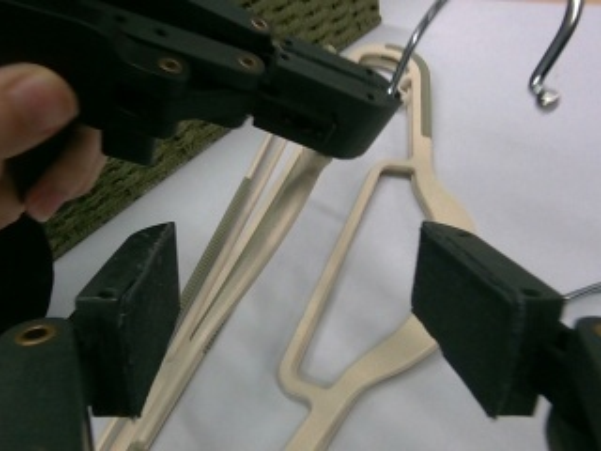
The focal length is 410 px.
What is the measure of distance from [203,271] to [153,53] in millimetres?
160

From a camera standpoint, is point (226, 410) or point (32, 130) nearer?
point (32, 130)

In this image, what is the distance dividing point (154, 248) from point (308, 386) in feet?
0.402

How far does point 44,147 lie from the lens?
128 millimetres

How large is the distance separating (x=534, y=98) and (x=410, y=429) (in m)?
0.223

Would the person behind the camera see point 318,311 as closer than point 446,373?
No

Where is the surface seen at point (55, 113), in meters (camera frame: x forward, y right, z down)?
(0.096, -0.061, -0.028)

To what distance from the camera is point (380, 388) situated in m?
0.180

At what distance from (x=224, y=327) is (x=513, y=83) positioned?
25.5 cm

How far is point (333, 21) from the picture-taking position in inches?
14.36

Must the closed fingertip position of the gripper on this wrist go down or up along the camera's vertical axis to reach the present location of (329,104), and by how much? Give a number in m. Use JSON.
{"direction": "up", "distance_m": 0.041}

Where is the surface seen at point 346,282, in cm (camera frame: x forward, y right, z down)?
(21.8, 2.4, 3.0)

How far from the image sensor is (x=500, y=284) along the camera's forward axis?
75 millimetres

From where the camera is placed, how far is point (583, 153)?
241 millimetres

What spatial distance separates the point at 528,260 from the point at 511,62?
0.179 meters

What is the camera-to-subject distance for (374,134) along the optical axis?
127mm

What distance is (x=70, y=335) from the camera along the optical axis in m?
0.063

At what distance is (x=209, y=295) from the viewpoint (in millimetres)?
228

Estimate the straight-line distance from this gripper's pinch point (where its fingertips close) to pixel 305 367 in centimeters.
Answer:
10.0

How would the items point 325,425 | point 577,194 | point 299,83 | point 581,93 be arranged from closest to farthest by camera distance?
1. point 299,83
2. point 325,425
3. point 577,194
4. point 581,93

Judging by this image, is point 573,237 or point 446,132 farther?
point 446,132

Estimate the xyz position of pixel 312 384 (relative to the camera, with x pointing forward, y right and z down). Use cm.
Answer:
(18.4, 0.5, 7.1)

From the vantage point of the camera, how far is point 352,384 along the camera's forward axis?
178mm

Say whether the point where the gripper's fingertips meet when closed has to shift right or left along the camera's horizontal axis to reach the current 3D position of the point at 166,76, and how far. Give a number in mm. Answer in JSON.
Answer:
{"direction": "left", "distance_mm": 30}

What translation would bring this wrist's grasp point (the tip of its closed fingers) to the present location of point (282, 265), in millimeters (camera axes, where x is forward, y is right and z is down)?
(122, -9, 17)

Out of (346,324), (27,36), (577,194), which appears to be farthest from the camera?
(577,194)

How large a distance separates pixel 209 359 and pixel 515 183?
192mm
